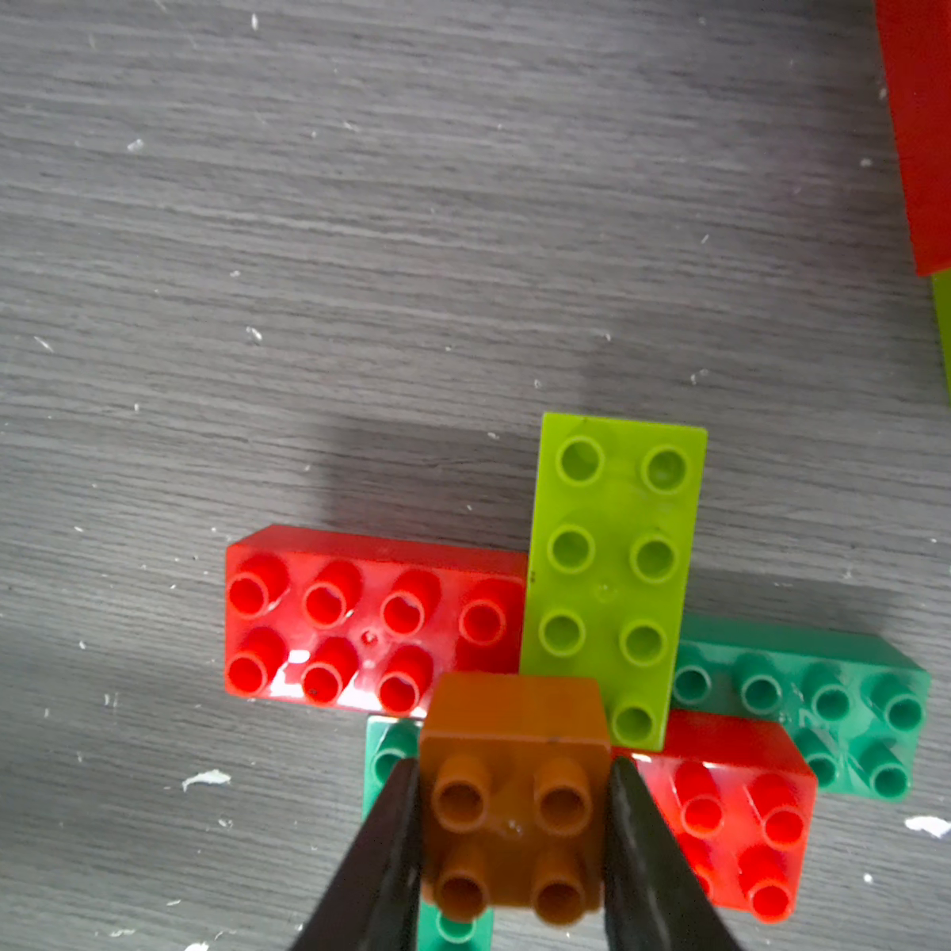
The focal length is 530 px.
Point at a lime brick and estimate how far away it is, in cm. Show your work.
Position in the image: (618, 473)
Edges: (529, 573), (685, 589)
Size in pixels = √((685 - 529)² + (589 - 573)²) = 157 px
Actual size ≈ 3.1 cm
Depth = focal length × actual size / size in pixels = 530 × 3.1 / 157 = 10.5 cm
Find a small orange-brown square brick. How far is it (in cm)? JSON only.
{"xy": [512, 735], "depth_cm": 8.5}
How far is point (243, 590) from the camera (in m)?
0.113
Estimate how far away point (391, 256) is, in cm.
13.9
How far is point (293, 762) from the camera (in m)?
0.163
